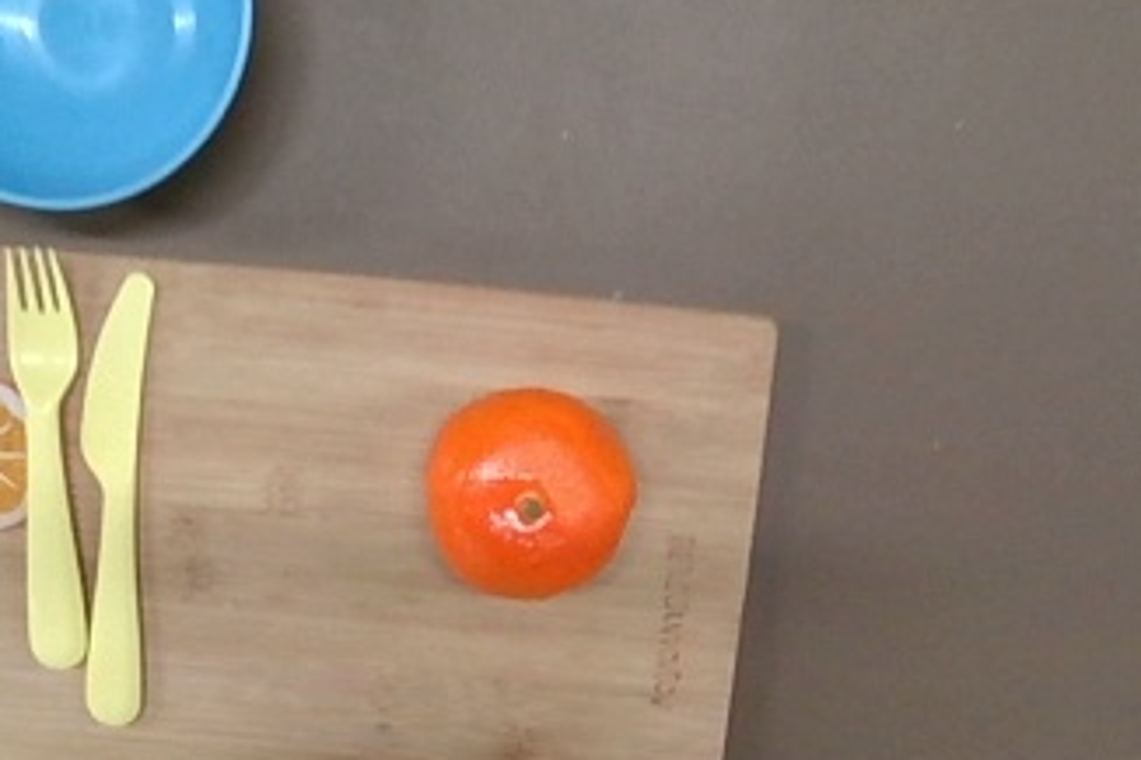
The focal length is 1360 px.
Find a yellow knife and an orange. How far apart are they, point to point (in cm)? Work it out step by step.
Yellow knife: at (120, 362), depth ≈ 50.5 cm
Orange: at (530, 478), depth ≈ 45.9 cm
Gap across the image ≈ 15.9 cm
Depth gap = 50.5 − 45.9 = 4.6 cm
Straight-line distance = √(gap across the image² + depth gap²) = √(15.9² + 4.6²) = 16.6 cm
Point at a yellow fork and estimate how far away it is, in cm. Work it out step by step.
Pixel: (40, 313)
Opposite edges: (41, 249), (52, 666)
Apparent size = √((52 − 41)² + (666 − 249)²) = 417 px
Real size ≈ 15.9 cm
Depth = focal length × real size / apparent size = 1360 × 15.9 / 417 = 51.9 cm
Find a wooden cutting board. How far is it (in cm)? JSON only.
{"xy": [369, 723], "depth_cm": 53.6}
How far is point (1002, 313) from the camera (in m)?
0.51
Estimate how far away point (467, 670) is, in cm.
53.1
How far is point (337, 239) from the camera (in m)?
0.51
